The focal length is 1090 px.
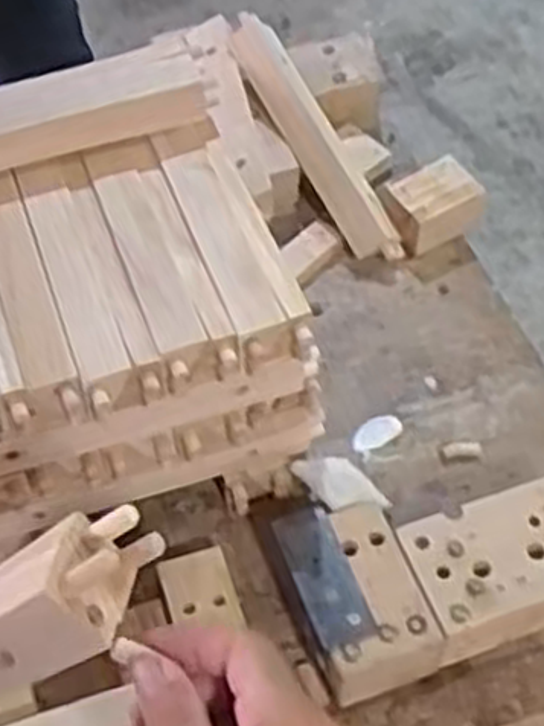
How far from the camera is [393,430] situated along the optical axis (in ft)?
2.879

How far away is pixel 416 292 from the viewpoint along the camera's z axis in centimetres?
95.6

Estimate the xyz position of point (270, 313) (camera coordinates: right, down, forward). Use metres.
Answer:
(-0.001, -0.031, 0.686)

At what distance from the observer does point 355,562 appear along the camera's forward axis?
757 mm

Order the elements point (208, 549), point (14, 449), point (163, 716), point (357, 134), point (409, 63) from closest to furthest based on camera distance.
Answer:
point (163, 716), point (14, 449), point (208, 549), point (357, 134), point (409, 63)

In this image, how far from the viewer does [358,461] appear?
2.834 feet

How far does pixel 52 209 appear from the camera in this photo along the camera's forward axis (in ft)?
2.469

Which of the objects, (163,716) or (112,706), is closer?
(163,716)

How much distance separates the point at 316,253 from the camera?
0.975 meters

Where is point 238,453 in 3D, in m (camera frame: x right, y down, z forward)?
(-0.024, 0.064, 0.784)

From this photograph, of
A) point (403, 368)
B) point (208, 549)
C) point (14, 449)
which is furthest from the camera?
point (403, 368)

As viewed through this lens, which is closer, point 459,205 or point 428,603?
point 428,603

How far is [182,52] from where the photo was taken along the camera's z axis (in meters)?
0.778

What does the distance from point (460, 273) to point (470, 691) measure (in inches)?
14.21

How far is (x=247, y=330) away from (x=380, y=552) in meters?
0.188

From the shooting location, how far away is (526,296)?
1.950 m

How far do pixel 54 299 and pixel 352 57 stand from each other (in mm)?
493

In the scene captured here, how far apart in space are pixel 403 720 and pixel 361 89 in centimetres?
57.8

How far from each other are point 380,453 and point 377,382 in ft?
0.219

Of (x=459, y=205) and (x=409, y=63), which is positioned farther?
(x=409, y=63)

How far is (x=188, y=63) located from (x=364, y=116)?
12.58 inches

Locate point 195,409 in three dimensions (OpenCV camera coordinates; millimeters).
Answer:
(-51, 31, 734)

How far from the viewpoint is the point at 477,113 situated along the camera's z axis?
2257 millimetres
